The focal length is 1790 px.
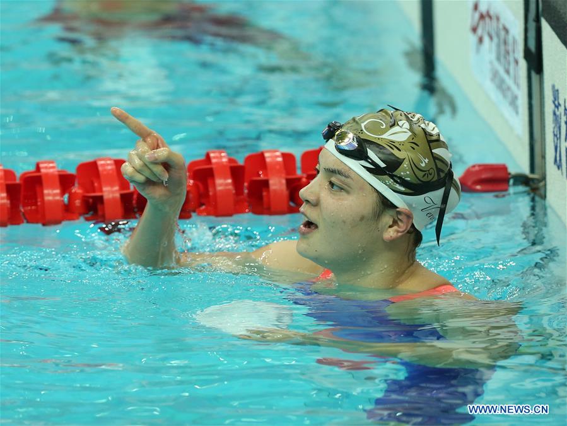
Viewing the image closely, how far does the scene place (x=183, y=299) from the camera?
6105mm

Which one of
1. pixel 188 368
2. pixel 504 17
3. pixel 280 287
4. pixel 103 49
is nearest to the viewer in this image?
pixel 188 368

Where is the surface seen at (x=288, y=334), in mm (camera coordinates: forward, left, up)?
(5437, -15, -370)

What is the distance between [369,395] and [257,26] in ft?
37.1

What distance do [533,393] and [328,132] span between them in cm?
120

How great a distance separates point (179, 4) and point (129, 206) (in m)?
8.73

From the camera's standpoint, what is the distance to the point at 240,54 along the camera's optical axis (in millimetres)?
14258

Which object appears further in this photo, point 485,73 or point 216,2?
point 216,2

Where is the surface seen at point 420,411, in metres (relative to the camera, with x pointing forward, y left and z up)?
(4.55, -0.35, -0.50)

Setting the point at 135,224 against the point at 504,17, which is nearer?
the point at 135,224

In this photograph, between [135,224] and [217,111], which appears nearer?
[135,224]

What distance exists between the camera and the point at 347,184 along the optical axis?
5.51 meters

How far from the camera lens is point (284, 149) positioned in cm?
1067

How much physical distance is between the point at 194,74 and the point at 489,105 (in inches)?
108

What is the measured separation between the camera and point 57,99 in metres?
12.1

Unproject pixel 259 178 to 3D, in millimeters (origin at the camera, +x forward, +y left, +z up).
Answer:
(8445, 113, 162)

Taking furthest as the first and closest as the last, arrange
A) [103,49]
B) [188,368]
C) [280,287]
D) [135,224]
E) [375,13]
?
[375,13]
[103,49]
[135,224]
[280,287]
[188,368]

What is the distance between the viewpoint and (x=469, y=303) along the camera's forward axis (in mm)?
5715

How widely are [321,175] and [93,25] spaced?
10.1 m

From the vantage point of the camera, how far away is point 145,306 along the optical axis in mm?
6016

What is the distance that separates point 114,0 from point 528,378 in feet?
39.7

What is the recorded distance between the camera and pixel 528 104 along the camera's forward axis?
9195 mm

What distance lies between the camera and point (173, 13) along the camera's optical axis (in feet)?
53.3
